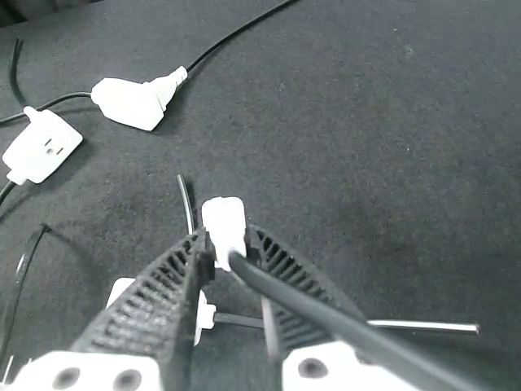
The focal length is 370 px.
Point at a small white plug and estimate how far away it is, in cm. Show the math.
Pixel: (136, 105)
Edges: (138, 83), (146, 130)
Apparent size = √((146 − 138)² + (130 − 83)²) = 48 px
True size ≈ 3.4 cm
Depth = focal length × true size / apparent size = 370 × 3.4 / 48 = 26.2 cm
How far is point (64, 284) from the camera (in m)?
0.233
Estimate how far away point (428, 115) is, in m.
0.242
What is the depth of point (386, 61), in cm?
27.2
